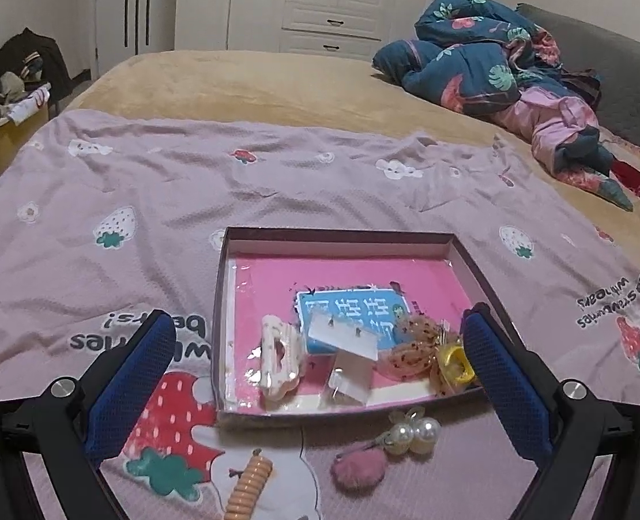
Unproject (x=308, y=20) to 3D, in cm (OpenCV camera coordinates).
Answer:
(-8.0, -173.4, 216.5)

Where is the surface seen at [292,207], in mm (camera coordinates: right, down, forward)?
(-38, -73, 491)

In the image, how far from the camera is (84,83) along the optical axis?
2.376 m

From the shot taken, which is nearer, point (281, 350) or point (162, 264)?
point (281, 350)

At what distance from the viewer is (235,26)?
208.9cm

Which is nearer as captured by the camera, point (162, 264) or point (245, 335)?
point (245, 335)

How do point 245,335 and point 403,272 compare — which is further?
point 403,272

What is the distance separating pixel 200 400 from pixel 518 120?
1210 millimetres

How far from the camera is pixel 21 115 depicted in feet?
3.337

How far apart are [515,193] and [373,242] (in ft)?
1.233

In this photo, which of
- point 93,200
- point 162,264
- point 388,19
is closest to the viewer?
point 162,264

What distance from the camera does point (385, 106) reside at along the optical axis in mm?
1007

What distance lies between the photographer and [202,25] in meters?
2.020

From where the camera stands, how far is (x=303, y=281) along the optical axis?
0.405 metres

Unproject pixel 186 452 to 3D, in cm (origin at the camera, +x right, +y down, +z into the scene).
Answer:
(-10.3, 15.5, 23.7)

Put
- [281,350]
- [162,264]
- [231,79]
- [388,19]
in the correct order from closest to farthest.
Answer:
1. [281,350]
2. [162,264]
3. [231,79]
4. [388,19]

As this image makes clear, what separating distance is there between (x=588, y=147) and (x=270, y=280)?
975mm

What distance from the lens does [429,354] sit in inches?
12.62

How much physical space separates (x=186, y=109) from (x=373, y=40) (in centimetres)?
220.8

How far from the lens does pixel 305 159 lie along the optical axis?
601 mm

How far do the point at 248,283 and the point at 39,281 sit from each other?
0.247 m

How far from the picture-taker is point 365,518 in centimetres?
21.7

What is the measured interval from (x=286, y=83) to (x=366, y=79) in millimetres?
401
